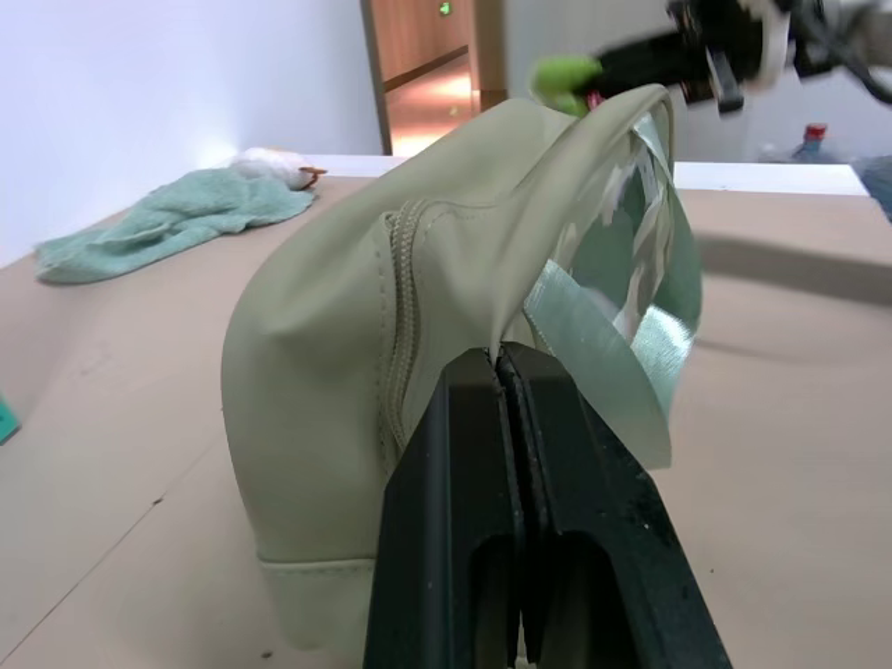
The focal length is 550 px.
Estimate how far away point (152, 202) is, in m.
0.538
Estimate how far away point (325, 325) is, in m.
0.117
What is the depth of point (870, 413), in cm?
26.8
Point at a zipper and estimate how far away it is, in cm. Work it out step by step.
Position in the image: (400, 223)
Edges: (394, 439), (406, 204)
Apparent size = sqrt((406 - 394)^2 + (439 - 204)^2) = 235 px
Actual size ≈ 5.2 cm
Distance = focal length * actual size / apparent size = 550 * 5.2 / 235 = 12.2 cm
